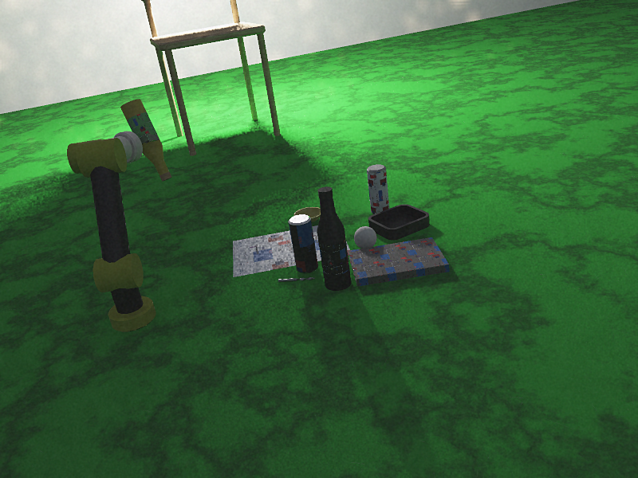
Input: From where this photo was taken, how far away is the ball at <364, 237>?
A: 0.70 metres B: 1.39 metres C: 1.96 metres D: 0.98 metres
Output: B
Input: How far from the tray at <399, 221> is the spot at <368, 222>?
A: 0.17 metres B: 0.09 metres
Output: B
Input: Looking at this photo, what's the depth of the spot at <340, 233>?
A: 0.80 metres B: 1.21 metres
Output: B
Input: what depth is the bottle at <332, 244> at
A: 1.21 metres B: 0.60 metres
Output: A
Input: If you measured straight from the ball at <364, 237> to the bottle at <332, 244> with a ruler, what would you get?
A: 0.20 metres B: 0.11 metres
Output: A
